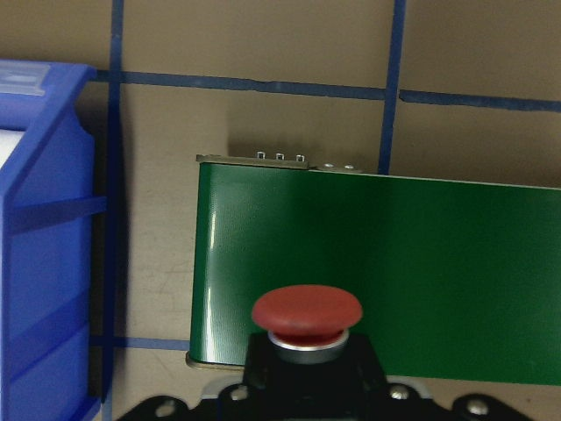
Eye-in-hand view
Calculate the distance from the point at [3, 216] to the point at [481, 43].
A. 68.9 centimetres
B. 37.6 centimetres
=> B
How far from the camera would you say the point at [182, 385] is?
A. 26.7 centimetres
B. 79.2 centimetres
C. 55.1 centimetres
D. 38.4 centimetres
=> D
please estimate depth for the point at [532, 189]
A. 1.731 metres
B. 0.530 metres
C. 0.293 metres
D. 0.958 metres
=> C
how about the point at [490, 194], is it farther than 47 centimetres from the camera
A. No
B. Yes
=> A
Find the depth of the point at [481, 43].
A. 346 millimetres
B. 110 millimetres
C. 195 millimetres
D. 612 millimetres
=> A
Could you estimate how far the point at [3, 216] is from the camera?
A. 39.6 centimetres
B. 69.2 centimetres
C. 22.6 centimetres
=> C
